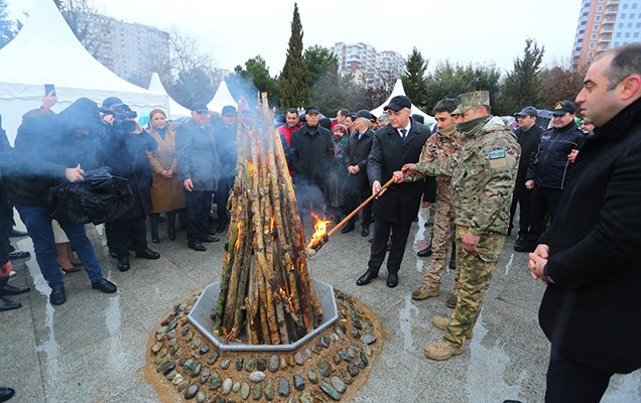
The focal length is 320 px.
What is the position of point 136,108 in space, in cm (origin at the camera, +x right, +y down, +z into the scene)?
(-483, -245, 826)

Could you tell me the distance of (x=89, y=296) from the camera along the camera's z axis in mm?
3976

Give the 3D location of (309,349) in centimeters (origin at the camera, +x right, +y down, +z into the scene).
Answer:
(-9, 131, 281)

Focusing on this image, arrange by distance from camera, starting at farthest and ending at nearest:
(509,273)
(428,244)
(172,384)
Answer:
(428,244), (509,273), (172,384)

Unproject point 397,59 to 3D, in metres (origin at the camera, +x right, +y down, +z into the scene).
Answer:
(12.29, -22.60, 50.33)

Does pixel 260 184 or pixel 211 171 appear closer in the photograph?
pixel 260 184

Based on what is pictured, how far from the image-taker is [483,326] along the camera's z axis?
353 cm

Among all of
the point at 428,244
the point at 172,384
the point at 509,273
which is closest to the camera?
the point at 172,384

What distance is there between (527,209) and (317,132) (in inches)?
171

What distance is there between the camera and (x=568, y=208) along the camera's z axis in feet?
5.63

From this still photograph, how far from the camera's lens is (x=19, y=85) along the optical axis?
252 inches

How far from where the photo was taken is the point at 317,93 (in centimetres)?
3018

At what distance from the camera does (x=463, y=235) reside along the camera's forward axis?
3.03 metres

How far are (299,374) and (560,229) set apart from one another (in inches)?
84.9

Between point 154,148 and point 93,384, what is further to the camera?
point 154,148

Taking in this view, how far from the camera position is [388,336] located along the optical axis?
10.9 ft

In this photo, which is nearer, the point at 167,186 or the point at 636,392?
the point at 636,392

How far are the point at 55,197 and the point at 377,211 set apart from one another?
385cm

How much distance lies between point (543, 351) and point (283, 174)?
311 centimetres

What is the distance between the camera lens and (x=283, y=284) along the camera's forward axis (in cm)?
290

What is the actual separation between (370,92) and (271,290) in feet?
96.0

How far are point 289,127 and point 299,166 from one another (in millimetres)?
1221

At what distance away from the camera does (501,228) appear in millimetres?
2794
